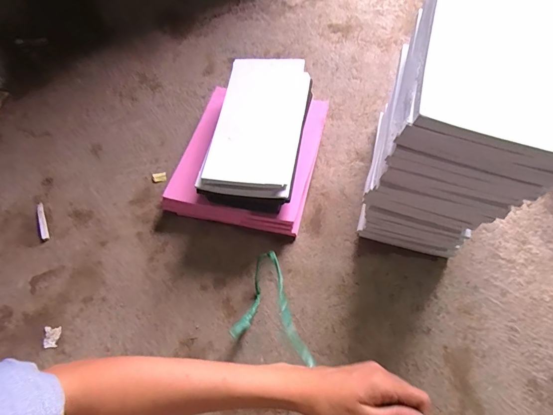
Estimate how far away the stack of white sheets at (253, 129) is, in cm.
61.0
